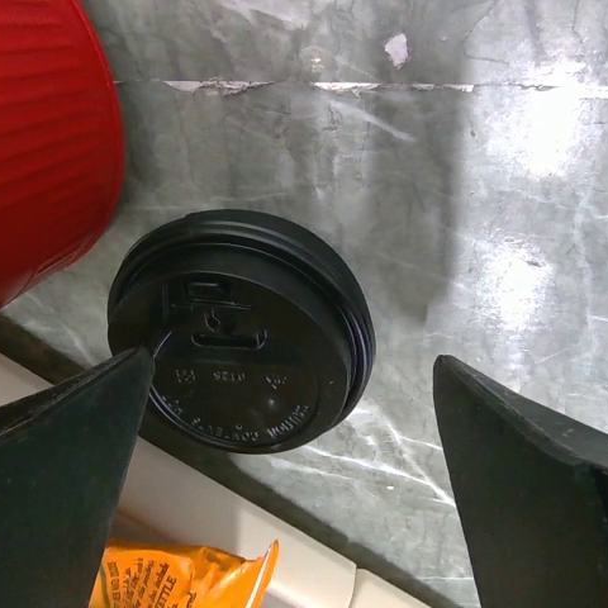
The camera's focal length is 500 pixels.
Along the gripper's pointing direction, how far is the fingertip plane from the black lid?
0.3 inches.
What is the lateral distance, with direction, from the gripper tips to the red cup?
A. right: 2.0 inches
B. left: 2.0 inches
B
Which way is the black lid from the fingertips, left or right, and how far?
Left: 0.5 inches.
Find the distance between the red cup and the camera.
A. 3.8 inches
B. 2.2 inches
A
